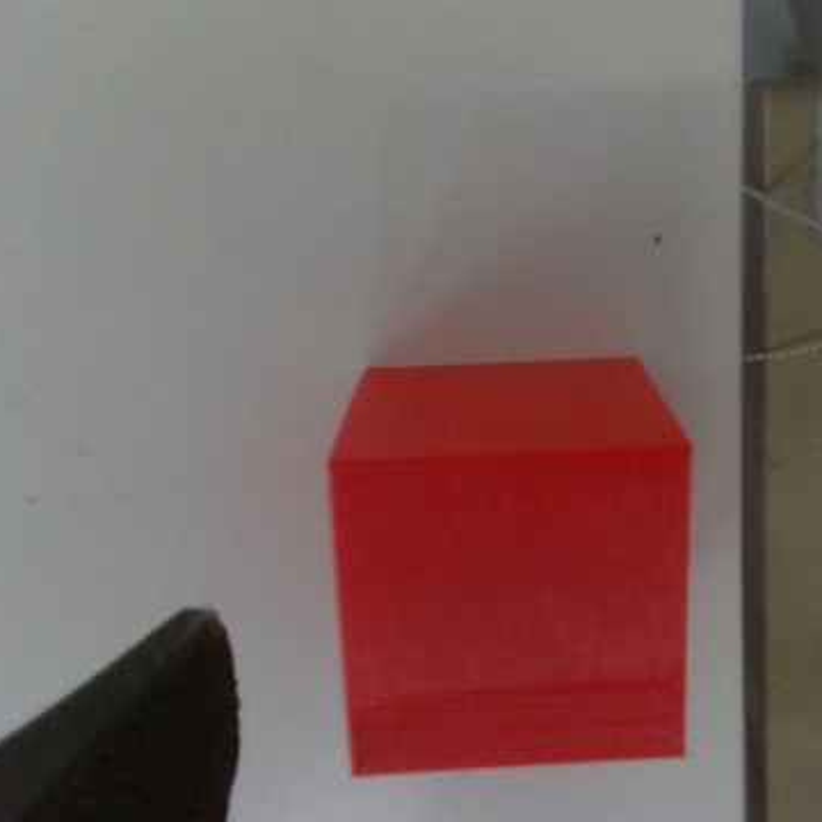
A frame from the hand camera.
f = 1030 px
The width of the red cube is 4.9 cm.
The camera sees the red cube at a depth of 14.4 cm.
